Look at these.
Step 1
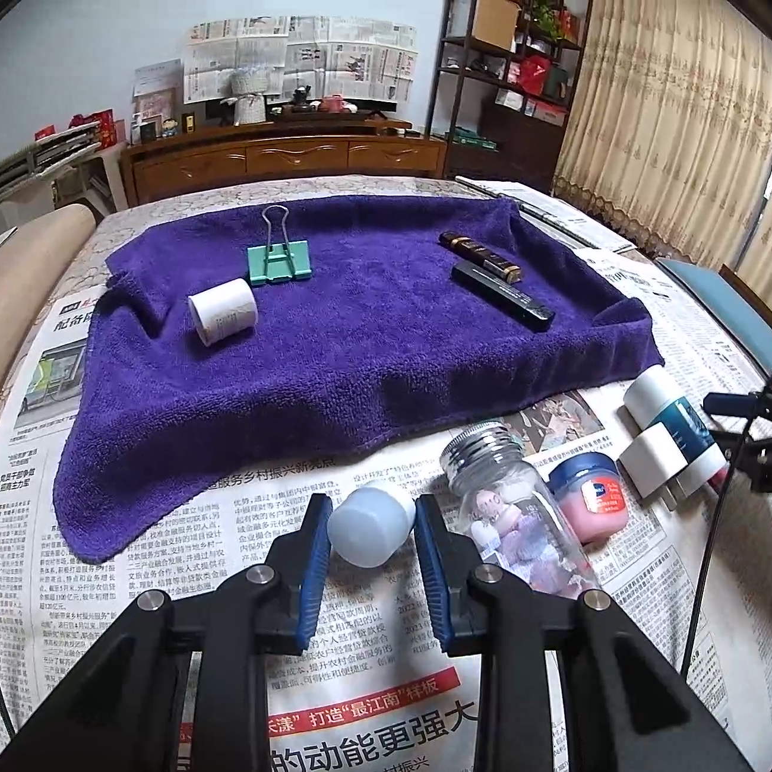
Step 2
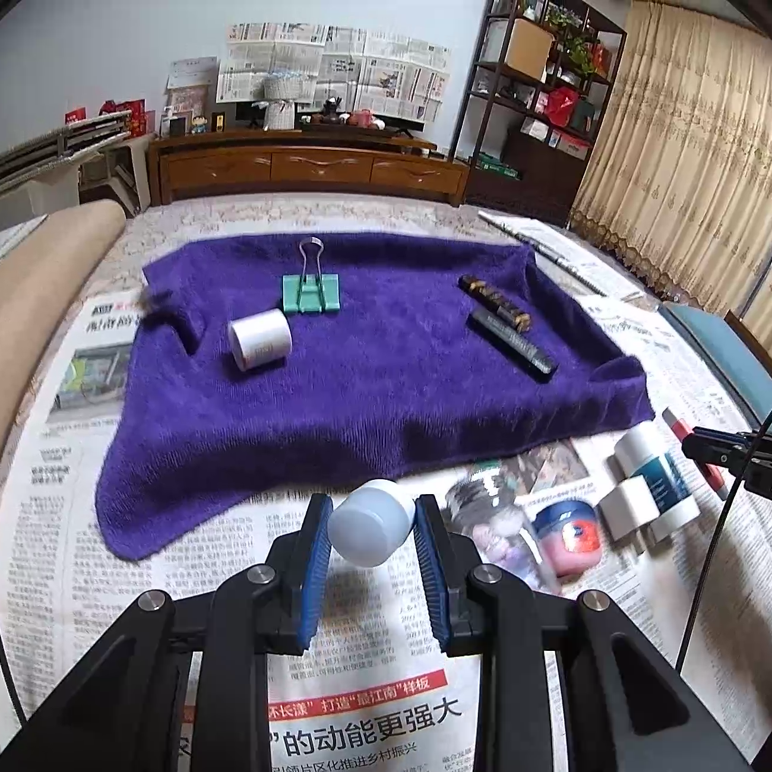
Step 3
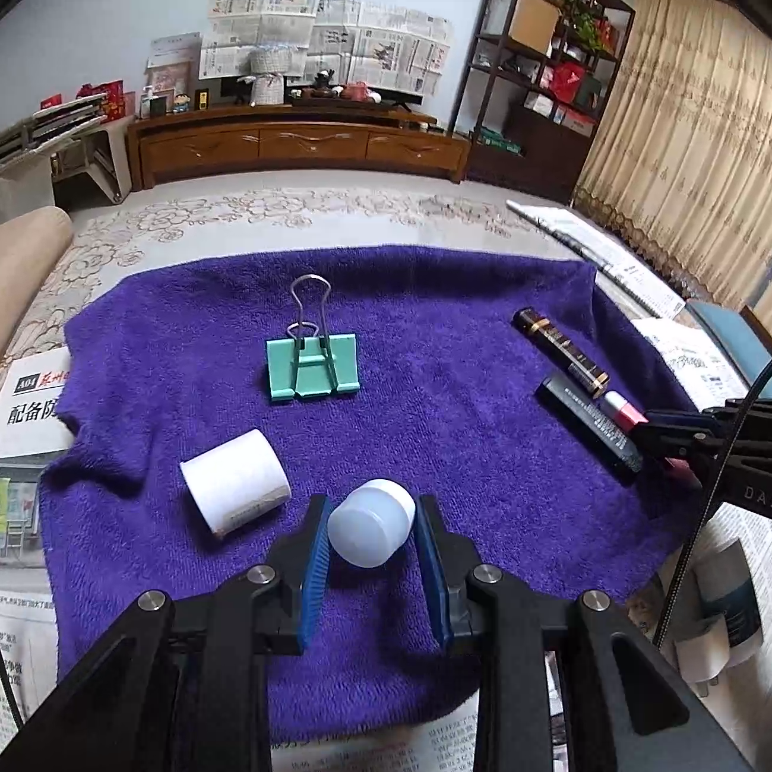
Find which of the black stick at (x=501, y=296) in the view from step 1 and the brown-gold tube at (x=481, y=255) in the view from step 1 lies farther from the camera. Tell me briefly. Looks like the brown-gold tube.
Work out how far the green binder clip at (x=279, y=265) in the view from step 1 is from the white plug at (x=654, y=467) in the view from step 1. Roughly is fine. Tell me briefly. approx 0.25 m
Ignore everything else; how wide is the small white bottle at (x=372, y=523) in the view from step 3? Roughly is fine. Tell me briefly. Maybe 0.03 m.
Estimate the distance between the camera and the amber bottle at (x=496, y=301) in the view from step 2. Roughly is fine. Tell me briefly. Roughly 0.30 m.
